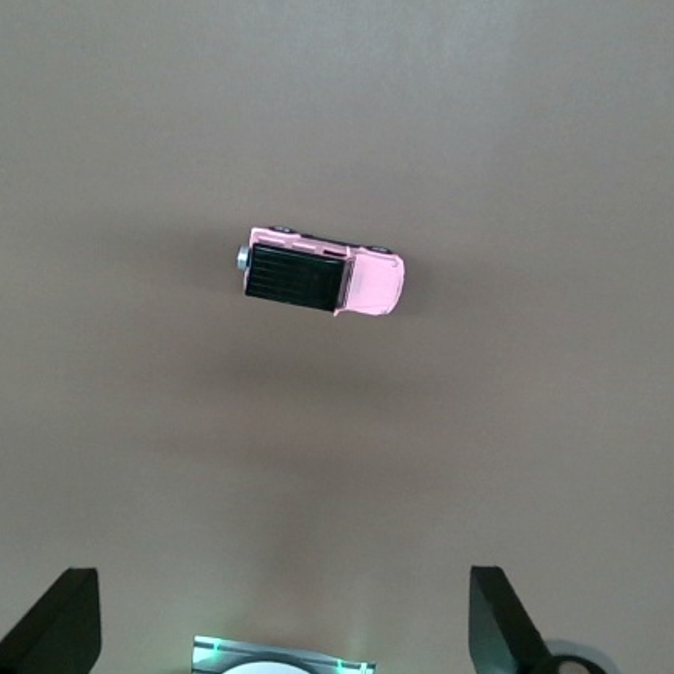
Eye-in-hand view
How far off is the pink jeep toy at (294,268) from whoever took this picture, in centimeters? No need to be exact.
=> 47cm from the camera.
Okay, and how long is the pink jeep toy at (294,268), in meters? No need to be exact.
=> 0.13m, roughly.
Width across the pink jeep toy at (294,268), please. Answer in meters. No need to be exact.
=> Best guess: 0.05m.
